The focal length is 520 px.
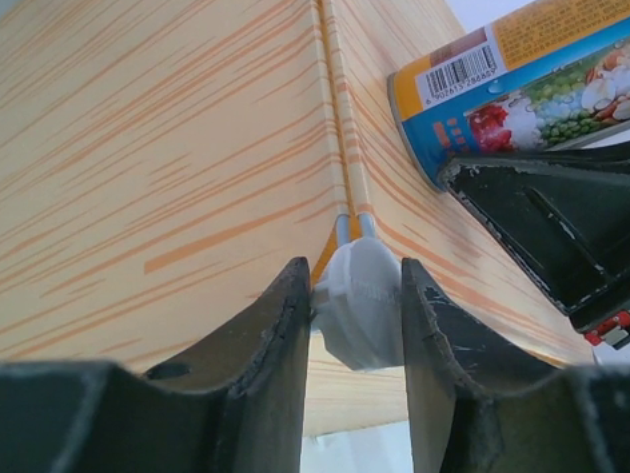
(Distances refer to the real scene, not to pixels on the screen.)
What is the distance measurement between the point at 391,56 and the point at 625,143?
112mm

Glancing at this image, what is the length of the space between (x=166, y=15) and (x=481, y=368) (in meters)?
0.241

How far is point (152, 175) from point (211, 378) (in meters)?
0.164

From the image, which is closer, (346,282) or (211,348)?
(211,348)

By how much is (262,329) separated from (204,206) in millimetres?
106

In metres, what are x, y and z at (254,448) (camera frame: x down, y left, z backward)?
(0.025, 0.007, -0.065)

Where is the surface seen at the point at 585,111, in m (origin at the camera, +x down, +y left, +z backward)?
(-0.046, -0.101, -0.183)

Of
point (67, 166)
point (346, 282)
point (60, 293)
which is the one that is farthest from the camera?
point (67, 166)

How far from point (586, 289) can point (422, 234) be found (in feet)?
0.238

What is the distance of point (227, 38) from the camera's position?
216mm

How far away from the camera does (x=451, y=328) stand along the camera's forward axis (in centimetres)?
9.3

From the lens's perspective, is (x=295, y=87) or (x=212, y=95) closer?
(x=295, y=87)

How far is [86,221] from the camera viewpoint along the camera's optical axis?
24.2 cm

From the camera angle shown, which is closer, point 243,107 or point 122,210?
point 243,107

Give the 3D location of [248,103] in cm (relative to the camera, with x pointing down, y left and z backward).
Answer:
(-5.0, 2.4, -19.5)

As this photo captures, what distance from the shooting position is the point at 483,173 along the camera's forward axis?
209 mm

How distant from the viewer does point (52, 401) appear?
1.38 inches

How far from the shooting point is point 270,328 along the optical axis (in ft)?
0.313

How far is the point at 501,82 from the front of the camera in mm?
192

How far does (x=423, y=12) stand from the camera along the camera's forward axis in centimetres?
35.0

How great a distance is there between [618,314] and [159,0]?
257 mm

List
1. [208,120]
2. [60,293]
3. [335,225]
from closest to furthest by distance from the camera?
[335,225]
[208,120]
[60,293]

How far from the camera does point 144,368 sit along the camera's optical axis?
191 millimetres
